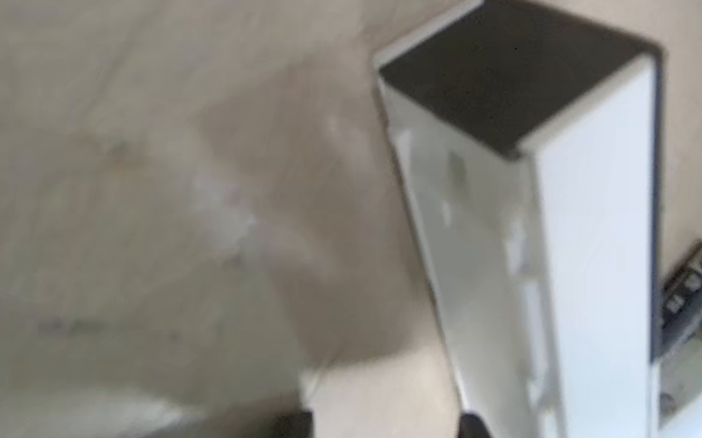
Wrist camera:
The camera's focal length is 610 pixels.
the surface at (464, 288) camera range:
89 millimetres
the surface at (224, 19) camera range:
66 millimetres
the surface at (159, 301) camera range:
80 millimetres
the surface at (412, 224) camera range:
97 millimetres
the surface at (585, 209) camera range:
66 millimetres
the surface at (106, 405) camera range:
84 millimetres
